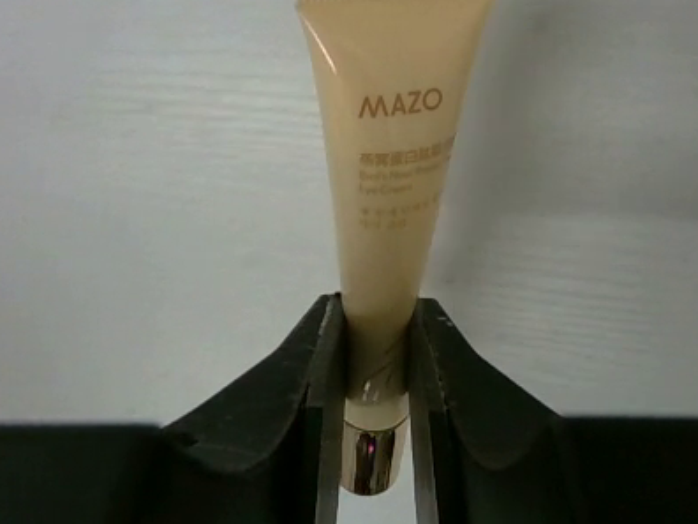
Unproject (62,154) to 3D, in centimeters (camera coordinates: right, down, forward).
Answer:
(-7.2, -2.7, 17.6)

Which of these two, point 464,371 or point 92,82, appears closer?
point 464,371

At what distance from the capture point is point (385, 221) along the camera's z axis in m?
0.11

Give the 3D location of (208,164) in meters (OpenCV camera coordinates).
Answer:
(-0.034, -0.024, 0.168)

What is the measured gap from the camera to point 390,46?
0.09 meters

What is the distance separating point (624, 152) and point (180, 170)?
10.3 centimetres

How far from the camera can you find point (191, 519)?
0.05 m

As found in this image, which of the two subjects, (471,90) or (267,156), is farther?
(267,156)

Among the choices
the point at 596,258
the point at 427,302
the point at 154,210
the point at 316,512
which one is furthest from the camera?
the point at 154,210

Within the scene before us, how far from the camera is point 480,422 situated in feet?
0.26

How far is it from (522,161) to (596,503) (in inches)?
4.91

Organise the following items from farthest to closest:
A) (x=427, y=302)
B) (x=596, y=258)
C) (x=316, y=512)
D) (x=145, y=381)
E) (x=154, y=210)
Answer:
(x=145, y=381) → (x=154, y=210) → (x=596, y=258) → (x=427, y=302) → (x=316, y=512)

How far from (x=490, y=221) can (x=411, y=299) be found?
0.138 ft

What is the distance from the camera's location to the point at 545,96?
5.46 inches

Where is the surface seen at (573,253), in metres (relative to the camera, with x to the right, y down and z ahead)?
(0.052, -0.002, 0.159)

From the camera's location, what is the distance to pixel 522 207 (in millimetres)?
155

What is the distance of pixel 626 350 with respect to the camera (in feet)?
0.56

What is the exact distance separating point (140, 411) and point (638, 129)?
0.17 metres

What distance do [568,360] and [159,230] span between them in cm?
11.1

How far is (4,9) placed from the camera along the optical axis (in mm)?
156

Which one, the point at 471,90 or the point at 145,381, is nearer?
the point at 471,90

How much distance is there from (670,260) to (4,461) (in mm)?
150

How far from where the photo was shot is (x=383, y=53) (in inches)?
3.73
